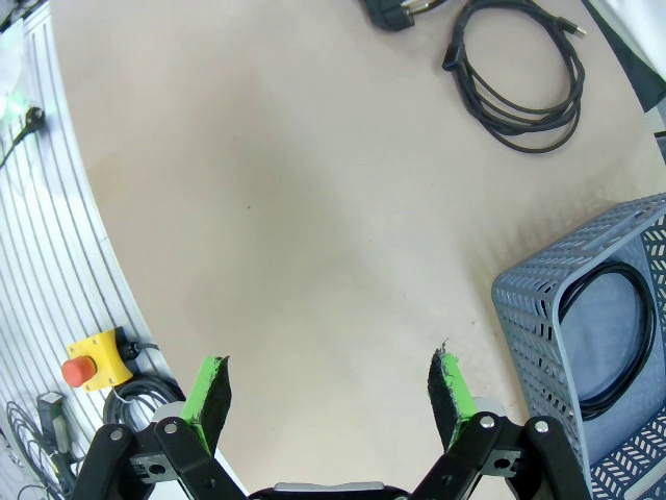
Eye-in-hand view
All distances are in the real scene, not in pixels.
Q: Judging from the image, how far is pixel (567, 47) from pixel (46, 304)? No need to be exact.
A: Approx. 0.79 m
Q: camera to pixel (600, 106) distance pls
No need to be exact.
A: Approx. 0.31 m
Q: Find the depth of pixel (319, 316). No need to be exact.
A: Approx. 0.33 m
